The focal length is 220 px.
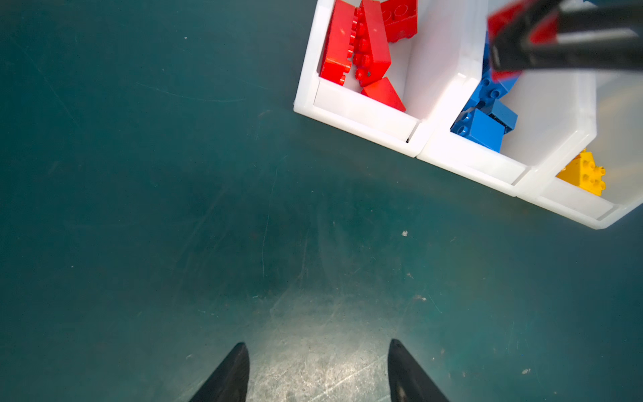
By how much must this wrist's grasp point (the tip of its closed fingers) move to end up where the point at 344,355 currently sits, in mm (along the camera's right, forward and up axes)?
(22, 97, -67)

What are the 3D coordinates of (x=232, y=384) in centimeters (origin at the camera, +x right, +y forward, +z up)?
(-2.8, 7.4, -5.4)

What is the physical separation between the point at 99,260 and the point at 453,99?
0.29 meters

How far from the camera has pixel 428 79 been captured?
0.673 feet

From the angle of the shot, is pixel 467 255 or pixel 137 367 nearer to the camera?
pixel 137 367

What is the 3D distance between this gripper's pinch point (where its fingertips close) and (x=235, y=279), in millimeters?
110

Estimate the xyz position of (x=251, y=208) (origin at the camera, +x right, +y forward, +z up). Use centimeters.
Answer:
(-5.8, 19.4, 0.0)

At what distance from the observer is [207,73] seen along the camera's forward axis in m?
0.20

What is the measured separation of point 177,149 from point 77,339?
0.14 m

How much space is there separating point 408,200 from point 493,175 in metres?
0.08

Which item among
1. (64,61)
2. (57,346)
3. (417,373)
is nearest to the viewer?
(417,373)

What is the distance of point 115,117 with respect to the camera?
0.595ft

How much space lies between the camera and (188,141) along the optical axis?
191 mm

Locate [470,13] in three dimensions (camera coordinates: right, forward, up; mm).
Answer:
(122, 181, 147)

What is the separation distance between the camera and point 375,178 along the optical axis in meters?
0.23

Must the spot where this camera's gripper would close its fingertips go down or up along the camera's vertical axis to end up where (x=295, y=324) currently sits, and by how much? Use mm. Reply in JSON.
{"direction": "down", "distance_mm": 39}

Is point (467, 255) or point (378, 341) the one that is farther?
point (467, 255)

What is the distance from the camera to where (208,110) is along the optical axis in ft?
0.65

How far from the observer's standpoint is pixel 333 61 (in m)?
0.19

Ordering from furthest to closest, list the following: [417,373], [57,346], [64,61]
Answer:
[64,61] → [57,346] → [417,373]

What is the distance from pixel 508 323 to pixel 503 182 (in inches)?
5.45

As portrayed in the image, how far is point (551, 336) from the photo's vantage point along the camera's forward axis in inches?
9.63

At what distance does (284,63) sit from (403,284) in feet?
0.77

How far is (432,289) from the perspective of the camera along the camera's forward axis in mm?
220

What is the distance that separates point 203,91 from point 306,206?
13.3cm

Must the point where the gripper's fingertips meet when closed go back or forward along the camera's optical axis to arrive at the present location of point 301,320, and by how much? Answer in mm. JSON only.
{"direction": "forward", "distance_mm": 94}

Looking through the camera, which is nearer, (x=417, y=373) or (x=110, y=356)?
(x=417, y=373)
